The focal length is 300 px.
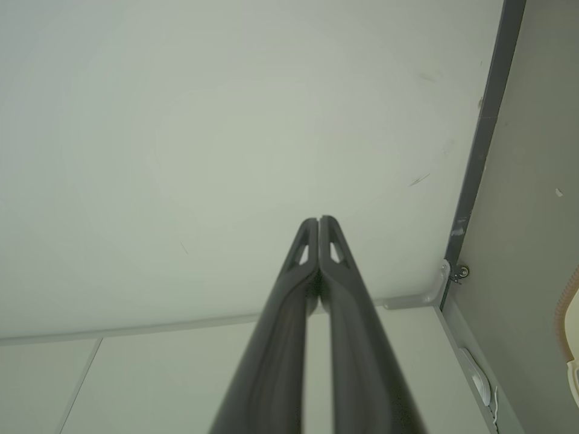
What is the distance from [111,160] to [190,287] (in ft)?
1.511

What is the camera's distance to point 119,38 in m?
0.548

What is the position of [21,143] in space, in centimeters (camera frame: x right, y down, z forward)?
(-58.7, -16.2, 66.4)

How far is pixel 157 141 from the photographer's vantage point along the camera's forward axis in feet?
2.214

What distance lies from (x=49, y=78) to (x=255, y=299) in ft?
2.579

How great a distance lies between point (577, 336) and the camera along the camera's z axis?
1.213ft

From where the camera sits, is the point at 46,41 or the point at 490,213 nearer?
the point at 46,41

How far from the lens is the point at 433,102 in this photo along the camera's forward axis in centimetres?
63.3

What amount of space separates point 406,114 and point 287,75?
0.273 meters

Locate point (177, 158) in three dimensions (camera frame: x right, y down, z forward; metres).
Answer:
(-0.256, -0.135, 0.700)

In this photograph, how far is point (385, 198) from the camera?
2.584 ft

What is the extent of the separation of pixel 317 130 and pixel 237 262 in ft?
1.535

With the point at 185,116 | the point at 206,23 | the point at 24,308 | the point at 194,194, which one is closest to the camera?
the point at 206,23

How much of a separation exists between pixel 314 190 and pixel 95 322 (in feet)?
2.988

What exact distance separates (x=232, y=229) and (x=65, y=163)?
414 mm

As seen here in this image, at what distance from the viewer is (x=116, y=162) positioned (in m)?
0.703

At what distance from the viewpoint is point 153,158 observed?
699mm

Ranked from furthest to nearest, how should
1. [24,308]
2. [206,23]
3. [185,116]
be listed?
1. [24,308]
2. [185,116]
3. [206,23]

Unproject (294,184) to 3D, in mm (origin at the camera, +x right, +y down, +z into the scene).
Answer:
(13, -81, 754)

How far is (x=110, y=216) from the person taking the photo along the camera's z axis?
795 mm

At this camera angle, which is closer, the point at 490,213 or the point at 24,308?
the point at 490,213

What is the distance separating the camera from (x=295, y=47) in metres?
0.564

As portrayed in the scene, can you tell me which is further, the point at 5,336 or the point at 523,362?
the point at 5,336
